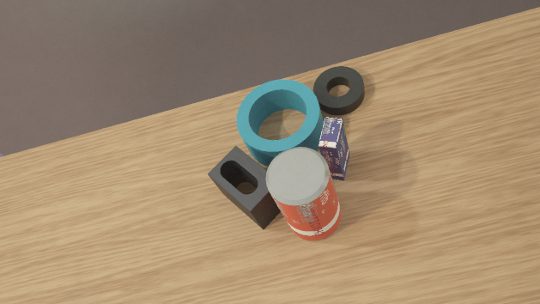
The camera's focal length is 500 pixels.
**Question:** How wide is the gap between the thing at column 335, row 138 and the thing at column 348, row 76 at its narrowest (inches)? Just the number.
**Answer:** 2.2

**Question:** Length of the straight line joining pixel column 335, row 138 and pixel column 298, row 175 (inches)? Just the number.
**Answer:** 3.0

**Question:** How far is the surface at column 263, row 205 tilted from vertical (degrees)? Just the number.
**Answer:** 1

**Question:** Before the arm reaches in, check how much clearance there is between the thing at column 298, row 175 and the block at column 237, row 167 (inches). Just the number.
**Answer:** 0.2

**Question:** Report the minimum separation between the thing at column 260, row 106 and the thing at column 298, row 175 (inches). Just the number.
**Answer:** 1.6

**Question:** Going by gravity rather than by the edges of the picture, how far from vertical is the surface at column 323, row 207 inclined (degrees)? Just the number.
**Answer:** 0

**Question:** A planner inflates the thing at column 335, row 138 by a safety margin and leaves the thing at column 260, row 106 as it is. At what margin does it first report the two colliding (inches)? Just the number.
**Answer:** 0.8

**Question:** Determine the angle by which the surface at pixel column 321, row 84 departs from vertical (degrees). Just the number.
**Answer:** 89

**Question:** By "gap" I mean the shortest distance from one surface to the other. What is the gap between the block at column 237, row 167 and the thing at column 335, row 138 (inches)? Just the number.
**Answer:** 2.2

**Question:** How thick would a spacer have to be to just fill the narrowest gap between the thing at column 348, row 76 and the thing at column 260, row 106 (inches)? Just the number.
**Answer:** 0.2

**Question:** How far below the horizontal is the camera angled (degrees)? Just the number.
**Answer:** 59

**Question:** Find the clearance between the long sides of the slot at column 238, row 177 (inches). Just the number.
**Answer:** 1.0

